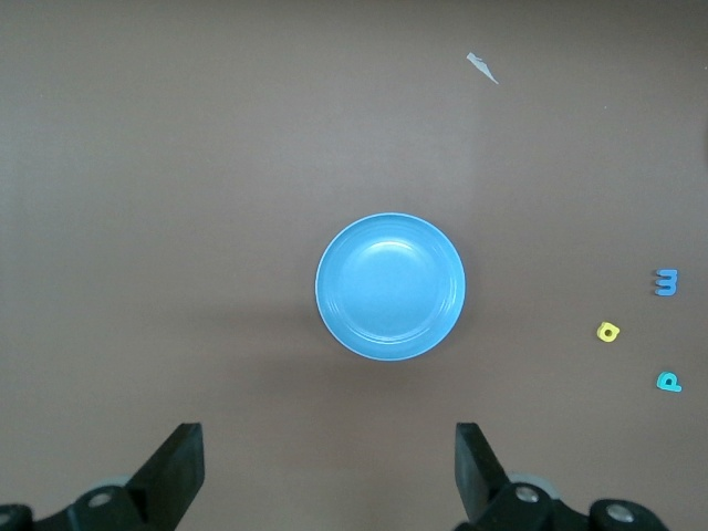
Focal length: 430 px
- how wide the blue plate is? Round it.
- 8 in or so.
